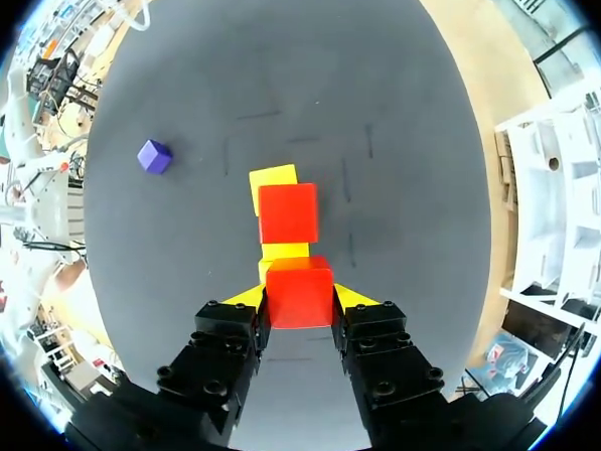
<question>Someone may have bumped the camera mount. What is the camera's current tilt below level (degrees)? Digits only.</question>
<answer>85</answer>
